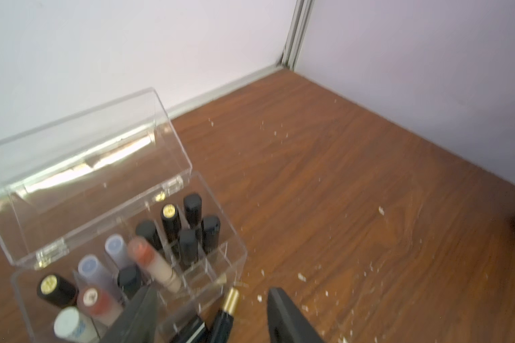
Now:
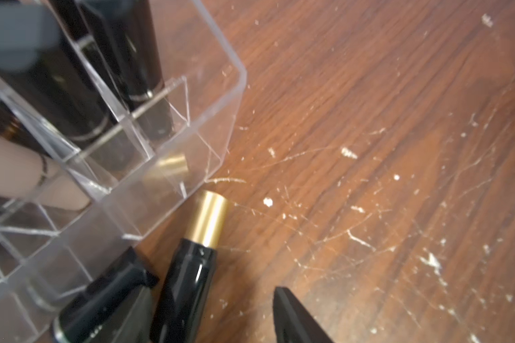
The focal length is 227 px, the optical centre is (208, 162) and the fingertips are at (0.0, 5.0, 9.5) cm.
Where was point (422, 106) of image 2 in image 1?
[342, 256]
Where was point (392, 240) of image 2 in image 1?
[323, 327]
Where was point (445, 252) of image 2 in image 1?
[352, 339]
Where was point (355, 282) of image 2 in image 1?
out of view
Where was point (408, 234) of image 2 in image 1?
[331, 325]
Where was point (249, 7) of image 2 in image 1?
[255, 196]
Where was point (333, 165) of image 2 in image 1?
[293, 283]
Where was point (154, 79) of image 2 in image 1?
[215, 245]
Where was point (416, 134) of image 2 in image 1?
[338, 271]
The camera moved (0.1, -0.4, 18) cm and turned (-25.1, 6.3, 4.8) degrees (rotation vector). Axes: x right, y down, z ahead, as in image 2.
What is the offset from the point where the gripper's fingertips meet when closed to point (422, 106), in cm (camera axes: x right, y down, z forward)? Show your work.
Same point in image 1: (342, 256)
Lens distortion: small
Without the rotation = (342, 256) rotated by (25.1, -6.3, -4.8) degrees = (305, 141)
Shift in x = 305 - 422 = -117 px
Pixels from centre = 305 - 208 = 97 px
Depth = (focal length × move right - pixels from centre × move ahead) / shift = (227 × 0.1 - 97 × 18) / (-117) = (22.7 - 1746) / (-117) = -1723.3 / (-117) = 14.7 cm
Right of the camera ≈ 13.8 cm
Down from the camera ≈ -3.5 cm
Offset = (right, down, depth) - fingertips = (13.8, -3.5, 14.7) - (0.0, 5.0, 9.5) = (13.8, -8.5, 5.2) cm
Between the fingers? no
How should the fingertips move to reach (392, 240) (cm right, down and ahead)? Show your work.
Same point in image 1: (323, 327)
Lens distortion: small
Without the rotation = (323, 327) rotated by (25.1, -6.3, -4.8) degrees = (284, 195)
Shift in x = 284 - 392 = -108 px
Pixels from centre = 284 - 208 = 76 px
Depth = (focal length × move right - pixels from centre × move ahead) / shift = (227 × 0.1 - 76 × 18) / (-108) = (22.7 - 1368) / (-108) = -1345.3 / (-108) = 12.5 cm
Right of the camera ≈ 10.1 cm
Down from the camera ≈ 4.0 cm
Offset = (right, down, depth) - fingertips = (10.1, 4.0, 12.5) - (0.0, 5.0, 9.5) = (10.1, -1.0, 3.0) cm
Between the fingers? no
